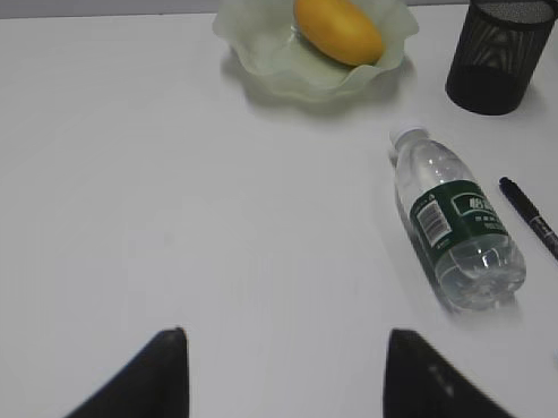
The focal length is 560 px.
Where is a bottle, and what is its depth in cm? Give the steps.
Pixel: (478, 263)
Edges: (416, 234), (482, 194)
Size in the image = sqrt((482 - 416)^2 + (234 - 194)^2) = 77 px
True size ≈ 5.5 cm
Depth = focal length * true size / size in the image = 560 * 5.5 / 77 = 40.0 cm
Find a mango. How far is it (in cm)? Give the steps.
Pixel: (332, 22)
Edges: (320, 50), (355, 4)
Size in the image = sqrt((355 - 320)^2 + (50 - 4)^2) = 58 px
True size ≈ 6.2 cm
Depth = focal length * true size / size in the image = 560 * 6.2 / 58 = 59.9 cm
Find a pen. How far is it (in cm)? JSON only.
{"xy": [523, 205], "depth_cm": 47.5}
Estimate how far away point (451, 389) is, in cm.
9.1
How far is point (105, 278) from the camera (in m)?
0.421
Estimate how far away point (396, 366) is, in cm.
10.7
